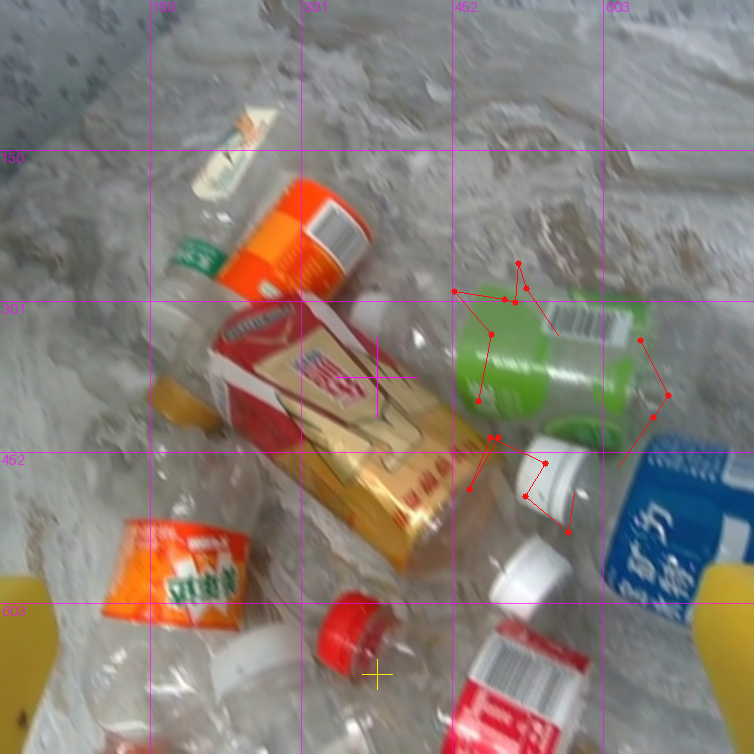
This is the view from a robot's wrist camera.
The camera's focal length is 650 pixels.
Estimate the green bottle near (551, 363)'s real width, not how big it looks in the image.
62mm
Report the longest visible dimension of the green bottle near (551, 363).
139mm
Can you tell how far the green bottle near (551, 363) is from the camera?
264mm
